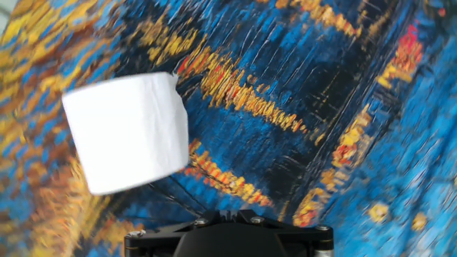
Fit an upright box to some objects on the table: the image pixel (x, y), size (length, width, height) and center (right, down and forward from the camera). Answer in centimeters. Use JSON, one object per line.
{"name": "white toilet paper roll", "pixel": [128, 132], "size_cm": [11.2, 11.0, 10.5], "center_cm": [-10.6, 0.1, 38.1]}

